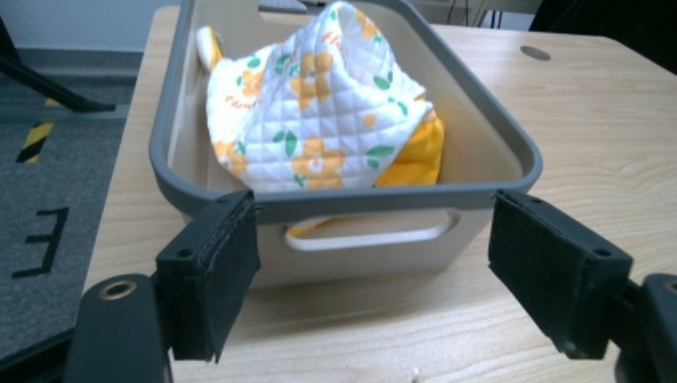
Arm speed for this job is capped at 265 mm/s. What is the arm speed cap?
The arm speed is capped at 265 mm/s.
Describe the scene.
A pale plastic bin with a grey rim sits on a light wood-grain table, with a white quilted cloth with orange flowers and green leaves inside it. Two black gripper jaws reach in from the left and right. Dark carpet with a black-and-yellow striped marking is visible on the floor to the left.
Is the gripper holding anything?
No, the jaws are open and nothing is gripped between them.
Who is nearer to the camera, the spot at pixel <261, 157> or the point seen at <535, 53>?
spot at pixel <261, 157>
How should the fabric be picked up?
Pinch a raised fold gently.
